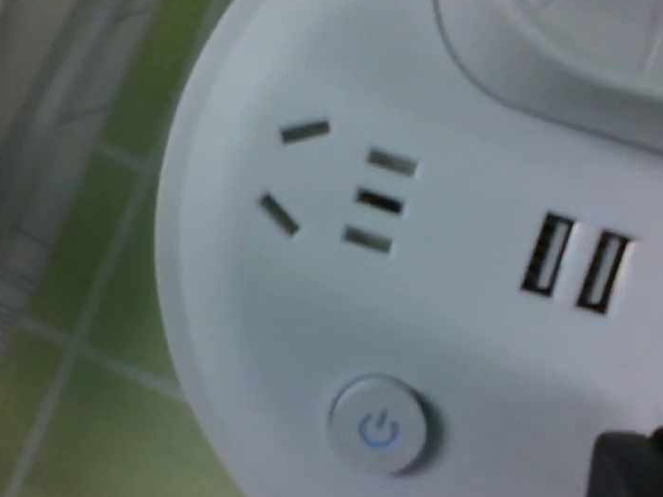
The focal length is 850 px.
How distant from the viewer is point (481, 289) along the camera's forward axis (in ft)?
0.43

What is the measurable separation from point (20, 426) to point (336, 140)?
3.61 inches

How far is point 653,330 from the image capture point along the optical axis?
12.9 centimetres

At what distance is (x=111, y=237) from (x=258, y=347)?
0.05 meters

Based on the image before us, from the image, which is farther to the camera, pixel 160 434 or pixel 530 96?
pixel 160 434

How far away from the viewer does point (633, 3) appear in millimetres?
128

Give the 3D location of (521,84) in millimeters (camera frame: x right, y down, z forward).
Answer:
(28, -24, 125)

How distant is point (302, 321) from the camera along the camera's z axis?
0.13 meters

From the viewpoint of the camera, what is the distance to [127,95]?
0.16 meters

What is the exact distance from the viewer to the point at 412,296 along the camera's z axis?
0.13 metres

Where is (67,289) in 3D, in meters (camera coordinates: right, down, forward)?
(-0.052, 0.008, 0.168)

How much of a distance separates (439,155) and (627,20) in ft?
0.11

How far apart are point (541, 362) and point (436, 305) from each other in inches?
0.73

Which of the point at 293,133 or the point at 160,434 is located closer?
the point at 293,133

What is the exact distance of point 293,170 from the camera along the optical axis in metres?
0.13

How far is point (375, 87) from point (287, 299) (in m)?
0.04

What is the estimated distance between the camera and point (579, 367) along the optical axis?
5.15 inches

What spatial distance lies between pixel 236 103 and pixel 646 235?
0.07 meters

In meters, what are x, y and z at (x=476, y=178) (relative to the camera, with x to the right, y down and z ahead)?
(0.022, -0.011, 0.129)

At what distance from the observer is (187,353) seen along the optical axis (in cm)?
13.9

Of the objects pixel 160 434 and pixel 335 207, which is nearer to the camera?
pixel 335 207
